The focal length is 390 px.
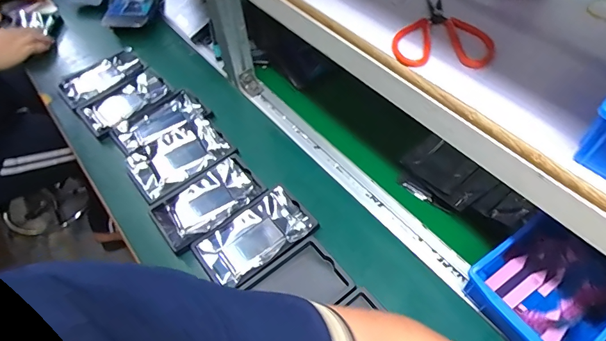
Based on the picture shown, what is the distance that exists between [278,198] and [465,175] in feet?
0.903

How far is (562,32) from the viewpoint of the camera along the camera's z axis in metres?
0.442

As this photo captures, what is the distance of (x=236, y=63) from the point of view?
2.306 feet

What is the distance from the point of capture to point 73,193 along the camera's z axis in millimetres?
1374

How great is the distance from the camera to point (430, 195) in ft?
1.890

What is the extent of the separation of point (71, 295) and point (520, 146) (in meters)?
0.353

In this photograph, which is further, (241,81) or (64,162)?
(64,162)

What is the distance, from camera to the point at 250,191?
586mm

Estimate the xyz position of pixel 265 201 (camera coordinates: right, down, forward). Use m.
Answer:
(-0.055, 0.046, 0.574)

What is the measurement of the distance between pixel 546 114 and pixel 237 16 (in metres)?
0.462

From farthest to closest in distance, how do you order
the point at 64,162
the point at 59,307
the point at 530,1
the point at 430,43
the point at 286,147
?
the point at 64,162 → the point at 286,147 → the point at 530,1 → the point at 430,43 → the point at 59,307

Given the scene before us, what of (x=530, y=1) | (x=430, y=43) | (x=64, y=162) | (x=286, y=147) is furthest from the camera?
(x=64, y=162)

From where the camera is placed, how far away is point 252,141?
776 mm

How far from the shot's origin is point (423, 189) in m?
0.580

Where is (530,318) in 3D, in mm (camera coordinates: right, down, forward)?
(264, 172, 454)

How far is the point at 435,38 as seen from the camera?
0.424m

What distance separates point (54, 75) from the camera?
0.774m

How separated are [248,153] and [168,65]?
10.36 inches

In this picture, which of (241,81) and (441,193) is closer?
(441,193)

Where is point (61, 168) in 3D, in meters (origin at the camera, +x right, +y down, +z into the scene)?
(-0.619, -0.006, 1.004)

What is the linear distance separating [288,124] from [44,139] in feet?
2.308

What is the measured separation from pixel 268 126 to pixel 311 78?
0.405 ft

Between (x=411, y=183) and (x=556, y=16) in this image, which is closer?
(x=556, y=16)
